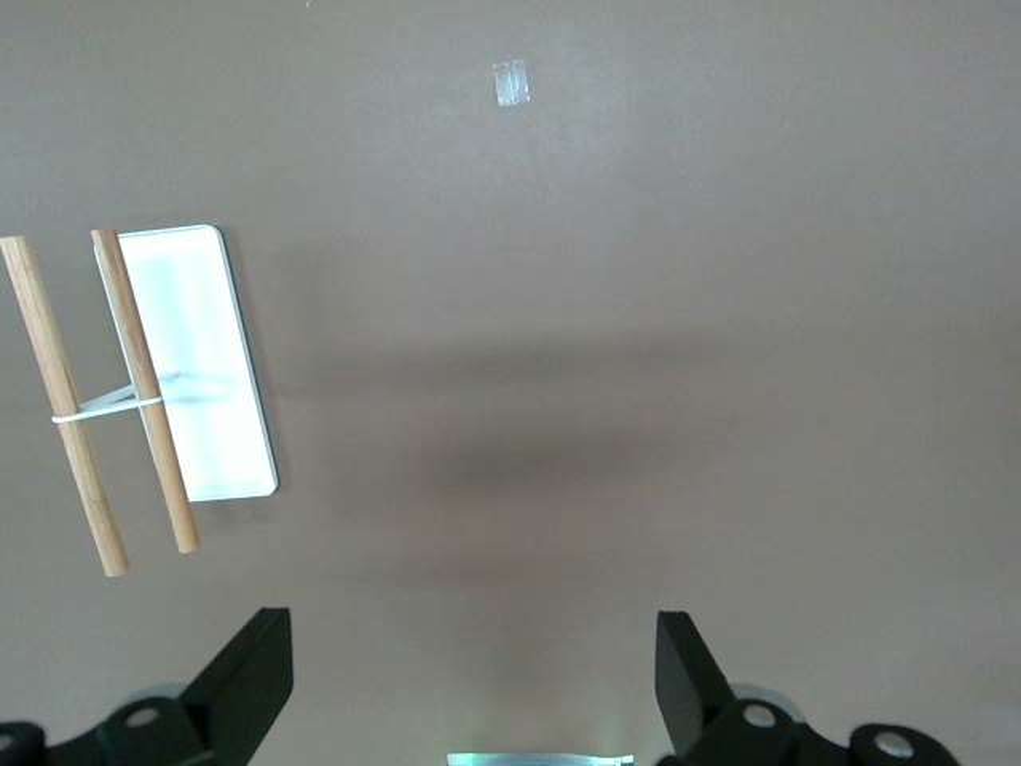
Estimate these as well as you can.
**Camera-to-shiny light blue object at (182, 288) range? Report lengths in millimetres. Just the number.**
515

